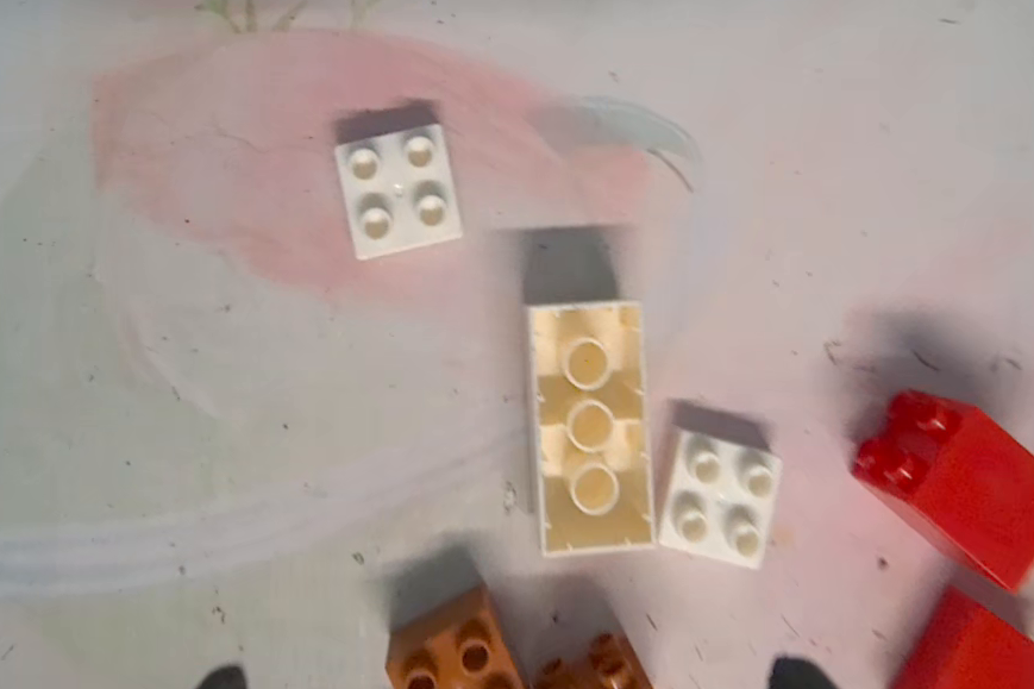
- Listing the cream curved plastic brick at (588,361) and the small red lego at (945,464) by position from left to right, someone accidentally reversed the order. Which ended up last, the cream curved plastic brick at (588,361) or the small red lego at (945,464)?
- the cream curved plastic brick
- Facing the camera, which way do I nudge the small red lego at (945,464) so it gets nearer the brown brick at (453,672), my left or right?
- right
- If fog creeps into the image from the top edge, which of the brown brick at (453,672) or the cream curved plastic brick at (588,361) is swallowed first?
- the cream curved plastic brick
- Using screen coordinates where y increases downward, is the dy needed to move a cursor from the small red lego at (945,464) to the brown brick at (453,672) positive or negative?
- positive
